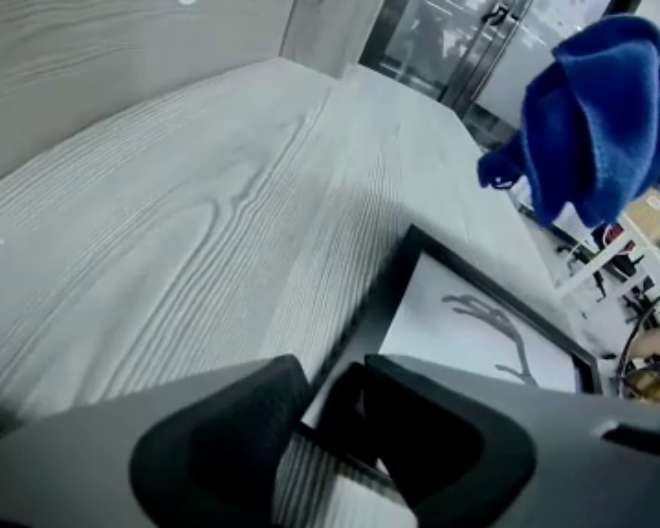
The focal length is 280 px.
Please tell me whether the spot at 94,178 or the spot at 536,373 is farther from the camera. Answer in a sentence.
The spot at 536,373 is farther.
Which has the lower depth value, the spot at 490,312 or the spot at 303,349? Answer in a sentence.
The spot at 303,349 is closer to the camera.
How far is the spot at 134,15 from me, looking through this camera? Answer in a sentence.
It's roughly 0.135 meters from the lens.
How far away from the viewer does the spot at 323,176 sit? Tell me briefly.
Depth: 0.219 meters.
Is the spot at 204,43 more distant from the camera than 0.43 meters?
no
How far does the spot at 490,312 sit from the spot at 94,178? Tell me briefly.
0.272 meters or so.
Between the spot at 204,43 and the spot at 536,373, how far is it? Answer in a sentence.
I'd say 0.430 meters.
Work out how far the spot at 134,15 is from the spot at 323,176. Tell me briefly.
roughly 0.204 meters
